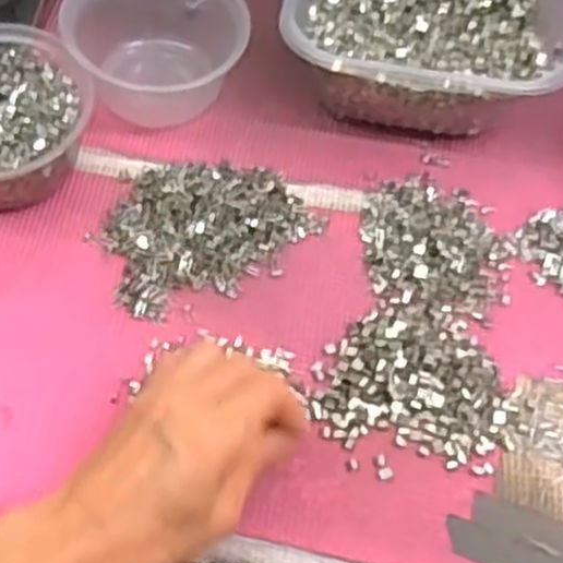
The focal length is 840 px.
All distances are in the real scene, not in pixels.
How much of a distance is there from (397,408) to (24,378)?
20.3cm

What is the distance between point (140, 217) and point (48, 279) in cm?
6.6

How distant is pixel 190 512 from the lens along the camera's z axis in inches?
13.48

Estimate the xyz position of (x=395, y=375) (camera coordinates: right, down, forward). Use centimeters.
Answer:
(6.0, 5.1, 46.1)

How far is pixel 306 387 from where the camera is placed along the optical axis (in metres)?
0.458

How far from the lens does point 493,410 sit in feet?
1.509

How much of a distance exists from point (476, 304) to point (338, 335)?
0.269 feet

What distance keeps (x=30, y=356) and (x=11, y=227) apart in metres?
0.088

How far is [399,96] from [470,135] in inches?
2.59

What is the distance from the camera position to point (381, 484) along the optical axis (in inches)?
17.27

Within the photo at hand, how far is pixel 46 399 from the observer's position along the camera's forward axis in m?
0.450

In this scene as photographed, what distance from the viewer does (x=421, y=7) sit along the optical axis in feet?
1.887

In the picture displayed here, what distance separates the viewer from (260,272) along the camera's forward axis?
49.5 cm

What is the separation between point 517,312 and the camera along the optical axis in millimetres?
495

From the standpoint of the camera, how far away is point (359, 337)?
0.473 m

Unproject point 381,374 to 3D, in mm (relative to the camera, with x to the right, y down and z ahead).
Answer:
(53, 50, 461)

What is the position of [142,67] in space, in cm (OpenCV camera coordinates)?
(-9.4, -14.4, 56.2)

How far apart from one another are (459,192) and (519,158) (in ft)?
0.175
